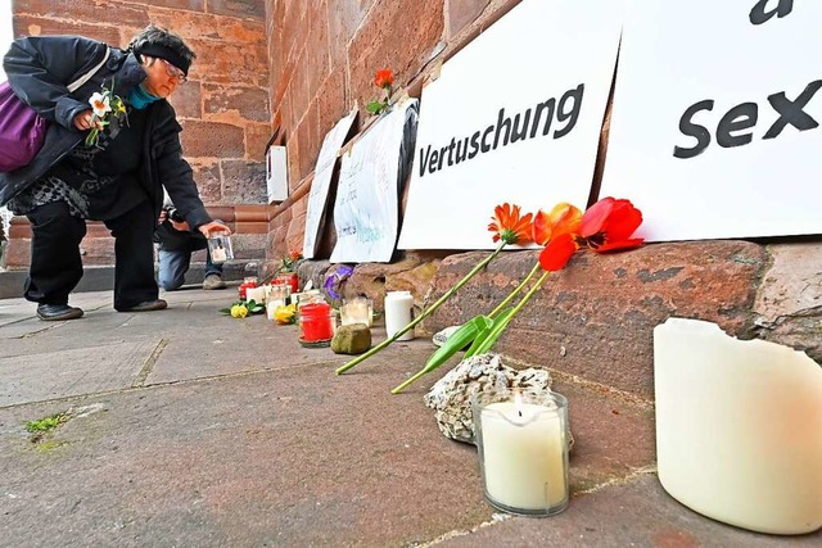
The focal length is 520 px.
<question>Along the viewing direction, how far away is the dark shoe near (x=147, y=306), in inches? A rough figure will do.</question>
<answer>108 in</answer>
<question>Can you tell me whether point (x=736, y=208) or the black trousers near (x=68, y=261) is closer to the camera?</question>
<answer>Point (x=736, y=208)</answer>
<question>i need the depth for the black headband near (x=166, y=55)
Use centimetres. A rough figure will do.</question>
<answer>222 cm</answer>
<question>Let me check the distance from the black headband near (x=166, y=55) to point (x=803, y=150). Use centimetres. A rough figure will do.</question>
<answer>229 cm</answer>
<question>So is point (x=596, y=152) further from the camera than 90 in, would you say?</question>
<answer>No</answer>
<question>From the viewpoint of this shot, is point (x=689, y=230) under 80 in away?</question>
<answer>Yes</answer>
